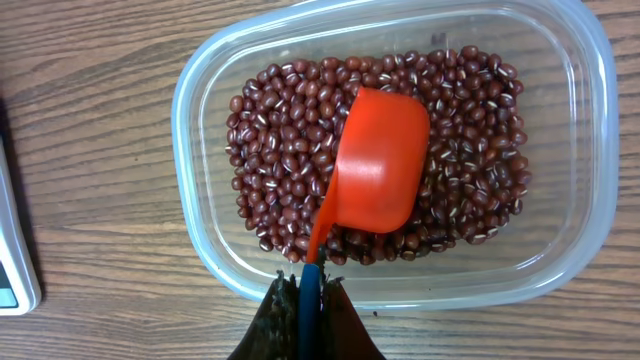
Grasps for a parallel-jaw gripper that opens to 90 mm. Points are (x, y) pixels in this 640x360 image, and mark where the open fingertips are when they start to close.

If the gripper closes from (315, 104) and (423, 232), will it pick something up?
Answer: Yes

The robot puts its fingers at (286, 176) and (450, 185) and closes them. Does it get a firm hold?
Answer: Yes

